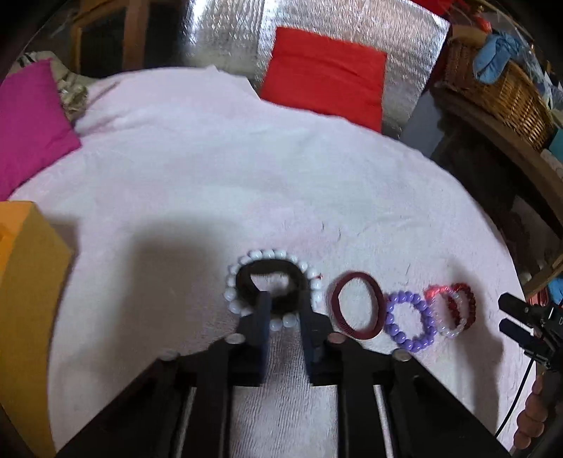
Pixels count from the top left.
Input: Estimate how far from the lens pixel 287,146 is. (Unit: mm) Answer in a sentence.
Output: The z-distance from the camera to pixel 287,146 is 294 mm.
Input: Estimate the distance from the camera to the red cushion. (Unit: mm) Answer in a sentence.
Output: The distance between the camera and the red cushion comes out to 501 mm.
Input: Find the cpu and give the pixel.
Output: No cpu in view, so I can't say.
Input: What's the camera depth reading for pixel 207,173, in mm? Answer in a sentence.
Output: In this image, the depth of pixel 207,173 is roughly 218 mm.
